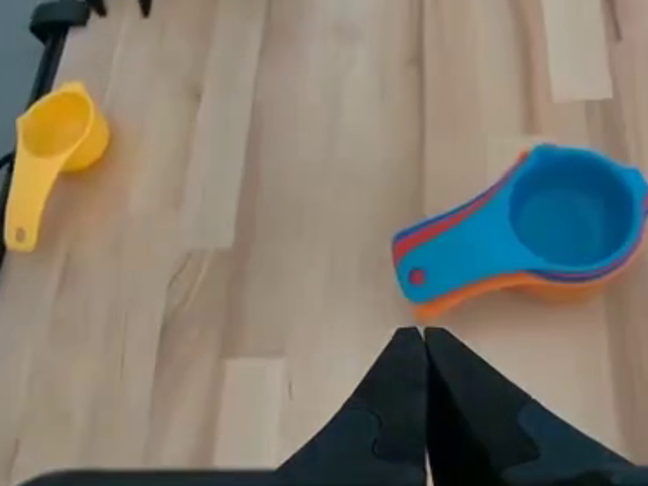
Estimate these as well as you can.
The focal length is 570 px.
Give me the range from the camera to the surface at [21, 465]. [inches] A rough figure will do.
15in.

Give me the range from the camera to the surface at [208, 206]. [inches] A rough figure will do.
17in.

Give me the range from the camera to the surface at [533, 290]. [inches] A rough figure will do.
13in.

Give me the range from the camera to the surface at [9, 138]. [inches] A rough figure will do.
20in.

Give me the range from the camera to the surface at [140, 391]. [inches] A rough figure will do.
15in.

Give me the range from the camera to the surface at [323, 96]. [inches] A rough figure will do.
18in.

